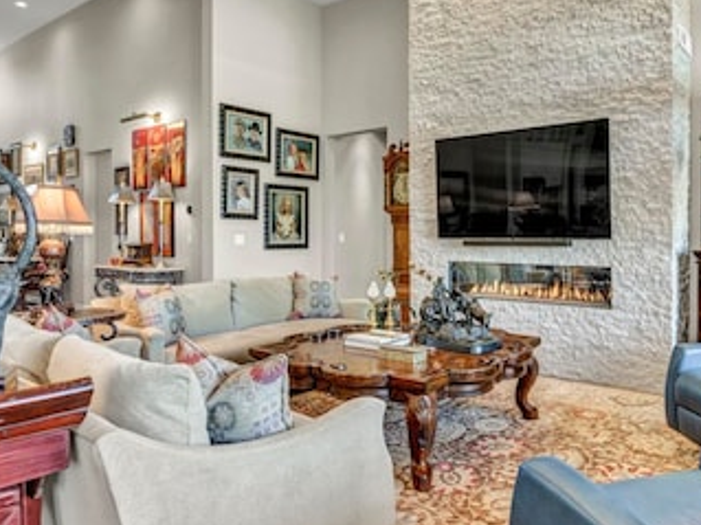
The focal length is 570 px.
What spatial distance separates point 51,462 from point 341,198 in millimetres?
5921

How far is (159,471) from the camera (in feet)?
4.83

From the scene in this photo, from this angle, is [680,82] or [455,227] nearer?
[680,82]

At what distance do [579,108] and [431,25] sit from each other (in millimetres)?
1789

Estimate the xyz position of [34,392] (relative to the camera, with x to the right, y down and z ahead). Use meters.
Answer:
(-0.69, 0.28, 1.37)

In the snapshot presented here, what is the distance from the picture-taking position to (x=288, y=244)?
678 cm

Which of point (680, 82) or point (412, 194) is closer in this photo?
point (680, 82)

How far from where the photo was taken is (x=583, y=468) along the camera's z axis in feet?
9.02

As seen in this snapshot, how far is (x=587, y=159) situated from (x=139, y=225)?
16.6 ft

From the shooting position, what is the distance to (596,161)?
4299 millimetres

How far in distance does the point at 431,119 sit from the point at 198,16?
2.87 m

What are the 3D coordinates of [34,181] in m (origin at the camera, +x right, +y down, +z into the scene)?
(-4.43, -1.20, 8.64)

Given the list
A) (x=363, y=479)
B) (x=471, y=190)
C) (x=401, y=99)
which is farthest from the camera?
(x=401, y=99)

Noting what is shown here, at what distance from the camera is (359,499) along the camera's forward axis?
1.90 meters

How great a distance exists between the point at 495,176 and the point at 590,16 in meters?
1.52

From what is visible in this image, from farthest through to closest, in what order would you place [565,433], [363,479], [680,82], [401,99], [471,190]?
[401,99], [471,190], [680,82], [565,433], [363,479]

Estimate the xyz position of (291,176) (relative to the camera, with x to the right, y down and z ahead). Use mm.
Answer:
(-647, -1030, 6734)

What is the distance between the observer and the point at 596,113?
429 centimetres

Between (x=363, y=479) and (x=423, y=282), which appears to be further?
(x=423, y=282)

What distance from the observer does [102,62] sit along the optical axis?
24.4 feet

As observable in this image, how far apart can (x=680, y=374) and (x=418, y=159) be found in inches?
136

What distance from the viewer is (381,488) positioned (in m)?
1.97

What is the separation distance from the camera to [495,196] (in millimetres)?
4943
